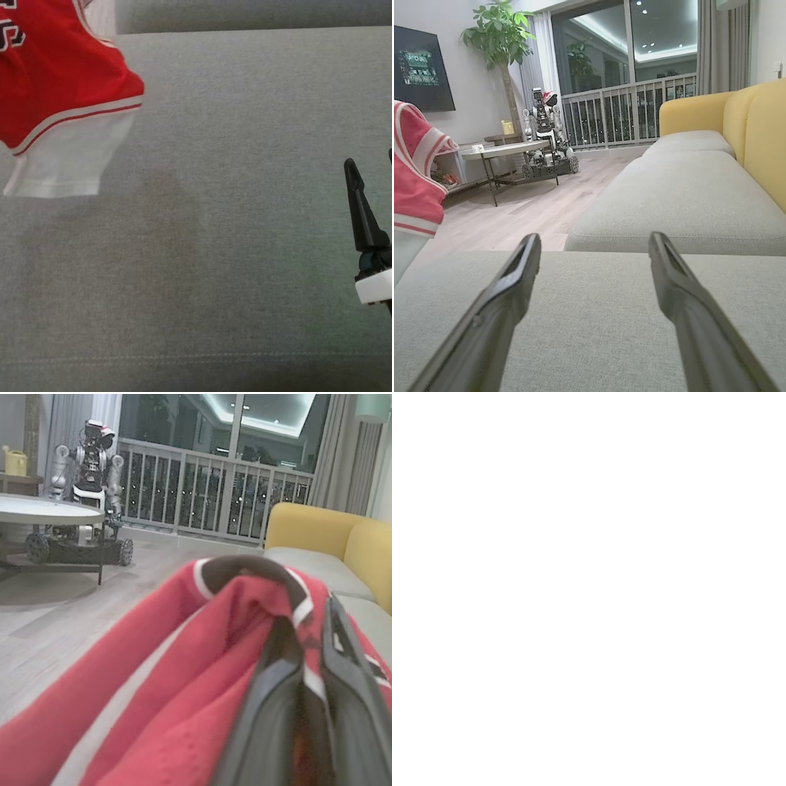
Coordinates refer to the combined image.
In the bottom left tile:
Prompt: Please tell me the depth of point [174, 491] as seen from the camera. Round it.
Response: 163 inches

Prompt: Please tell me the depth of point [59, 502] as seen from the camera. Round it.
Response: 102 inches

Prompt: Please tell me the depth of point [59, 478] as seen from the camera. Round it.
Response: 113 inches

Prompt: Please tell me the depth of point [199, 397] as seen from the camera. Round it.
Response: 153 inches

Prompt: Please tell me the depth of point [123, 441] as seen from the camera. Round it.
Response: 160 inches

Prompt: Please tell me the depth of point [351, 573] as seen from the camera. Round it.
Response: 85 inches

